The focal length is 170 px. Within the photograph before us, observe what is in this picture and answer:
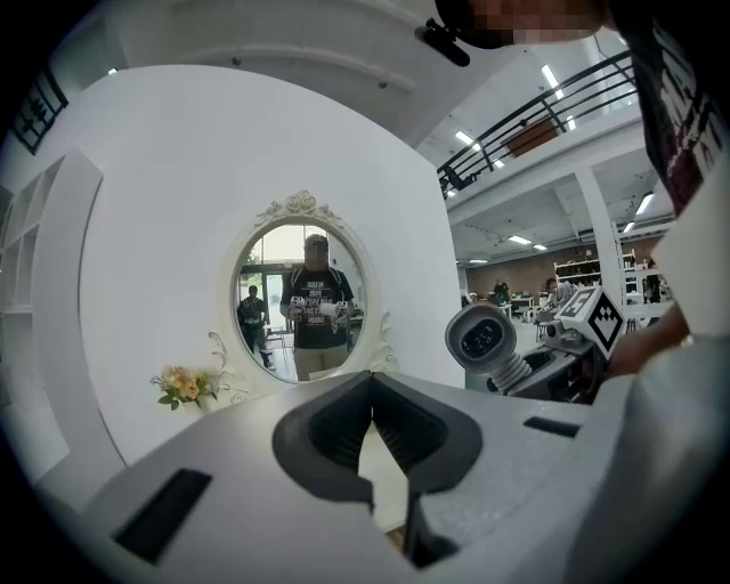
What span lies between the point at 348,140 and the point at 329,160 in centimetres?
18.6

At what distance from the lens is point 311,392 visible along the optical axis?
69 mm

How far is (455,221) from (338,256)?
3203 millimetres

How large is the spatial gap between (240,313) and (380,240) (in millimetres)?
561

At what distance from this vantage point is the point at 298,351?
1.783ft

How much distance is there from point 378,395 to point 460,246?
5135 millimetres

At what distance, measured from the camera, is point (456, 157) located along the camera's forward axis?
2645 mm

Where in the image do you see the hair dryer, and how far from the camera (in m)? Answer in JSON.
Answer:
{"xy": [485, 339], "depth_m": 0.147}

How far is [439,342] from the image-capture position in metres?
0.770

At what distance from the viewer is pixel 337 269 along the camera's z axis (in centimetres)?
60.5

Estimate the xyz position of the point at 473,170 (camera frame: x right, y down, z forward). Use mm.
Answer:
(2090, -2350, 2656)

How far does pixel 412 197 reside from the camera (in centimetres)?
78.1

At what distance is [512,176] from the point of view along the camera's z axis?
1736 millimetres

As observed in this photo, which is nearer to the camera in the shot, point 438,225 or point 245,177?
point 245,177

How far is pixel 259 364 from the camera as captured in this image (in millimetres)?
476

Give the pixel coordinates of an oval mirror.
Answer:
(302, 300)

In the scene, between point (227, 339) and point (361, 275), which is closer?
point (227, 339)

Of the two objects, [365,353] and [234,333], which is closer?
[234,333]

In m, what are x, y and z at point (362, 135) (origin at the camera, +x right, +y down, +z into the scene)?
(-0.027, -0.780, 0.692)
